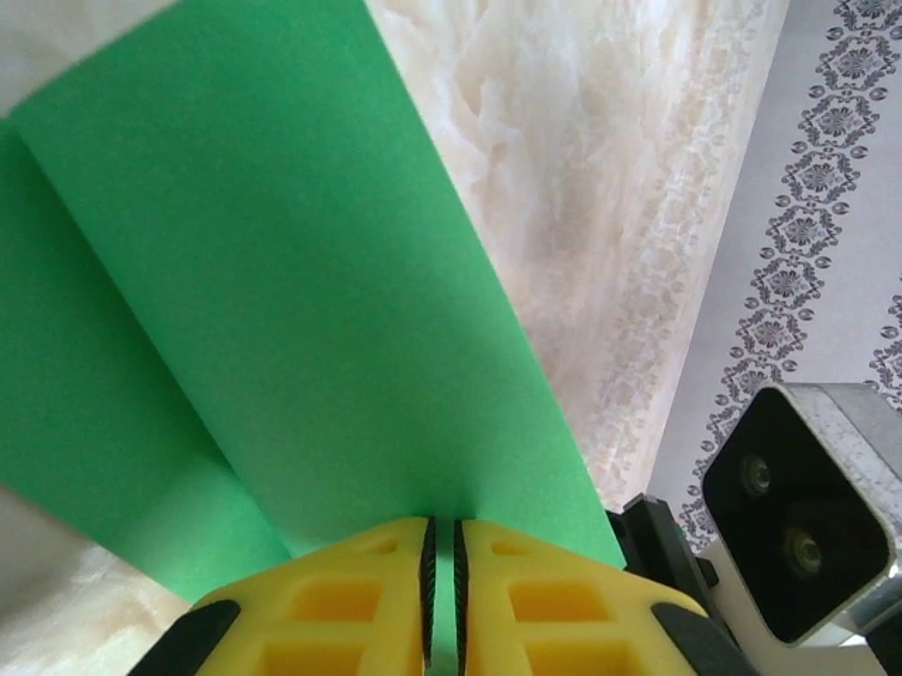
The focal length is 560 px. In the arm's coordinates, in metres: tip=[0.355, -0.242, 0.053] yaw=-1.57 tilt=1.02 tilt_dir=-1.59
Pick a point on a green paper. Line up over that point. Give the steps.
Green paper: at (240, 155)
Spot straight below the gripper: (442, 543)
Error right in the image: about -0.011 m
Error up in the image: about 0.063 m
Image right, in the arm's axes = (cos(yaw), sin(yaw)) = (cos(-1.57), sin(-1.57)) = (0.001, -1.000)
Image up, in the arm's axes = (-sin(yaw), cos(yaw)) = (1.000, 0.001)
Move = error right * image right + error up * image up = -0.011 * (0.001, -1.000) + 0.063 * (1.000, 0.001) = (0.063, 0.011) m
Goal = tip + move = (0.355, -0.242) + (0.063, 0.011) = (0.418, -0.231) m
Distance to move = sqrt(0.063^2 + 0.011^2) = 0.064 m
Lined up already (within 0.02 m)? 0.064 >= 0.02, so no
